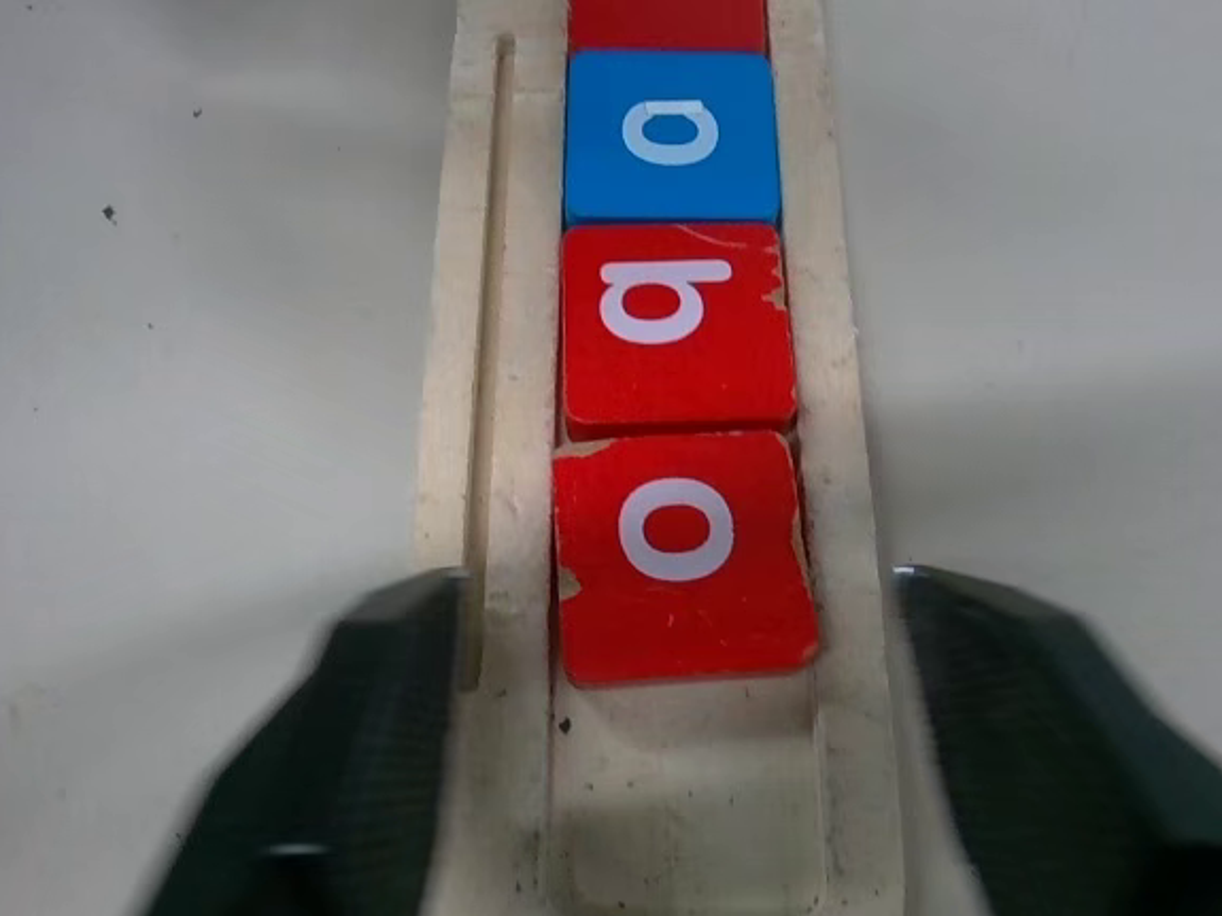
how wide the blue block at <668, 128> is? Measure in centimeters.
3
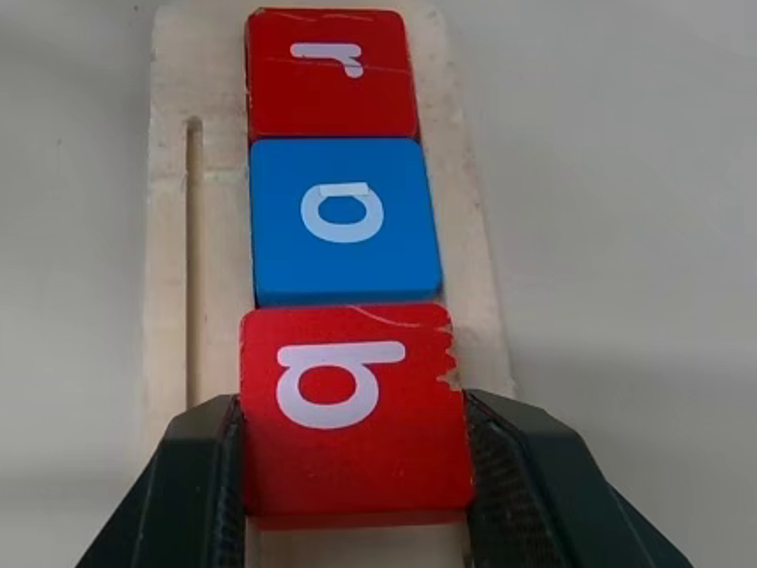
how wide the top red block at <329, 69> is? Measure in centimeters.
3
